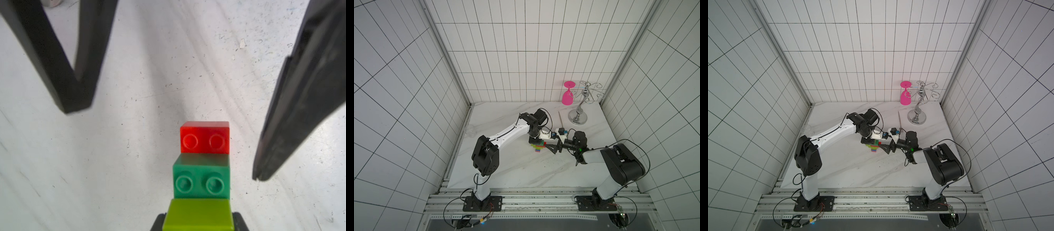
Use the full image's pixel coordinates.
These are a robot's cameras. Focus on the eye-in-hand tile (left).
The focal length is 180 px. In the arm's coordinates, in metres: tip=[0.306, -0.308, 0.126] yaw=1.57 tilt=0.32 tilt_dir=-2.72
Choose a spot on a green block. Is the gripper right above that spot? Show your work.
Green block: at (201, 183)
Spot straight below the gripper: (199, 220)
Gap right in the picture ≈ 0.002 m
Gap up in the picture ≈ 0.024 m
Picture right, in the arm's axes = (cos(yaw), sin(yaw)) = (cos(1.57), sin(1.57)) = (0.001, 1.000)
Picture up, in the arm's axes = (-sin(yaw), cos(yaw)) = (-1.000, 0.001)
Move = gap right × picture right + gap up × picture up = 0.002 × (0.001, 1.000) + 0.024 × (-1.000, 0.001) = (-0.024, 0.002) m
New position = tip + move = (0.306, -0.308) + (-0.024, 0.002) = (0.282, -0.306) m
Length of the move = √((-0.024)² + 0.002²) = 0.024 m
Lined up (within 0.02 m)? 0.024 ≥ 0.02, so no
